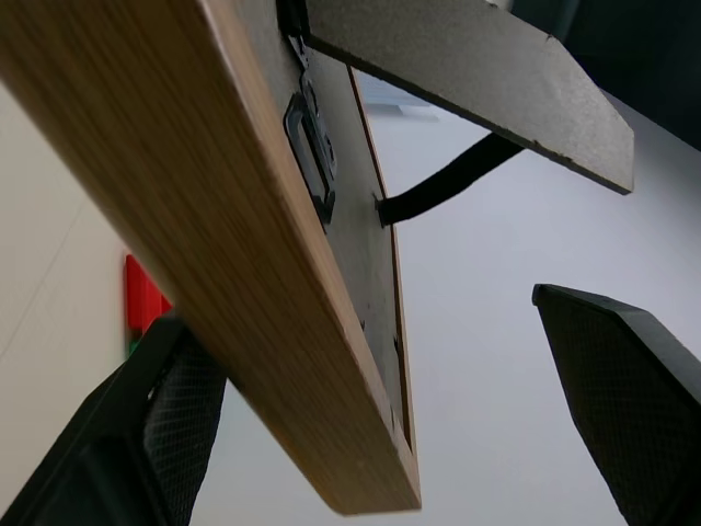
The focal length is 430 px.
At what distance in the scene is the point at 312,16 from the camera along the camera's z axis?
0.269ft

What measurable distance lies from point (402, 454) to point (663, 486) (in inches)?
1.85

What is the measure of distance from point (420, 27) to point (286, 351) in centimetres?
7.2

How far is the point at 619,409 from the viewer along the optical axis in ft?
0.24

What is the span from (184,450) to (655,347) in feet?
0.25

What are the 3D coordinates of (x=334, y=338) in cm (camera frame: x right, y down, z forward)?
(-0.2, 1.2, 6.8)

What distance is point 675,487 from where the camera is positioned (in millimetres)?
61

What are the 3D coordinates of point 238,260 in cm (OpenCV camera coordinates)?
(-1.5, 0.0, 6.2)

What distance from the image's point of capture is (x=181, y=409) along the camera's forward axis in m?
0.07

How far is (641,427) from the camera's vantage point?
6.8 centimetres

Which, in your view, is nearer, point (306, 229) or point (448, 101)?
point (306, 229)

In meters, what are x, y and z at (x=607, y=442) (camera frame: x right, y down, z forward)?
(0.047, 0.032, 0.076)

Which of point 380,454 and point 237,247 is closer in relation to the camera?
point 237,247

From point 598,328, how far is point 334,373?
1.94 inches

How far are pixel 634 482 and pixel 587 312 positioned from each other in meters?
0.03

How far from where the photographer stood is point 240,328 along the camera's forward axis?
0.225 ft

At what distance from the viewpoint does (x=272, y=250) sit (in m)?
0.06

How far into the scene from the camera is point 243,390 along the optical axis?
0.08 metres

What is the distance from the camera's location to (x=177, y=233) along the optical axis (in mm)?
62

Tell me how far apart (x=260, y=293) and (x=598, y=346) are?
0.06m

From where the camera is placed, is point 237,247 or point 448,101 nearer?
point 237,247
